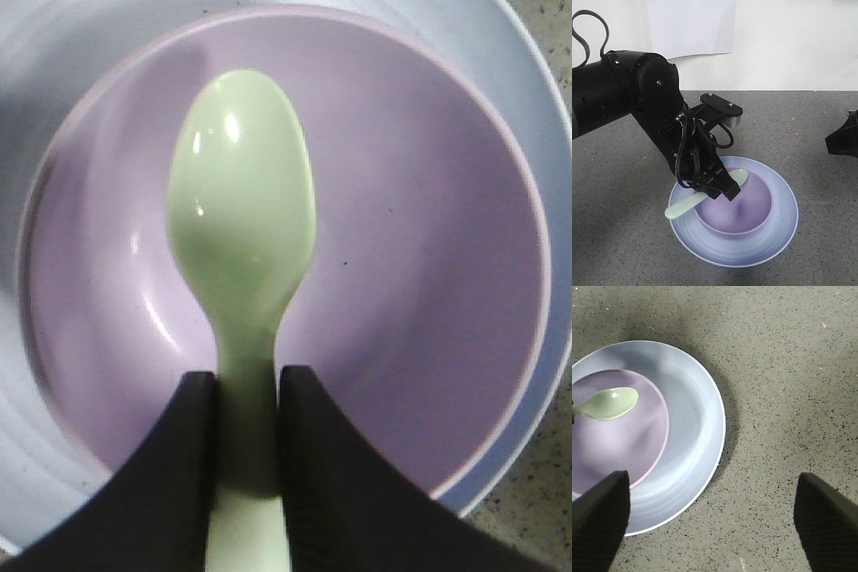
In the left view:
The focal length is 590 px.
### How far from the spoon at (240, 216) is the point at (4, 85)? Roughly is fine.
around 4 in

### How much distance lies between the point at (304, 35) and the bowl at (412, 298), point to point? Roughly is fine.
around 4 in

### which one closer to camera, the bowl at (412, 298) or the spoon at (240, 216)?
the spoon

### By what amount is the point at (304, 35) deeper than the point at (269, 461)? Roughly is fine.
around 2 in

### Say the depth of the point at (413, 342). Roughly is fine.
around 7 in

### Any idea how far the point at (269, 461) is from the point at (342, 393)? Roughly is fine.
around 3 in

